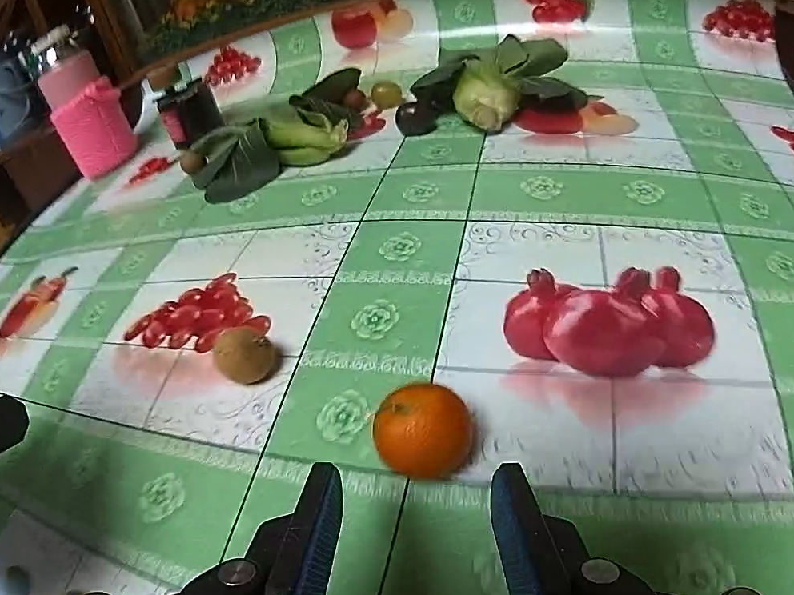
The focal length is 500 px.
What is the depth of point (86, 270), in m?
0.32
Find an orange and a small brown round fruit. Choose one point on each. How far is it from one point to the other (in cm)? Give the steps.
Orange: pixel (423, 430), depth ≈ 14.4 cm
Small brown round fruit: pixel (242, 356), depth ≈ 19.1 cm
Gap in the image plane ≈ 7.4 cm
Depth gap = 19.1 − 14.4 = 4.7 cm
Total distance = √(gap in the image plane² + depth gap²) = √(7.4² + 4.7²) = 8.8 cm
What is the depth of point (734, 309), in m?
0.18
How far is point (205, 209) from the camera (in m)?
0.33
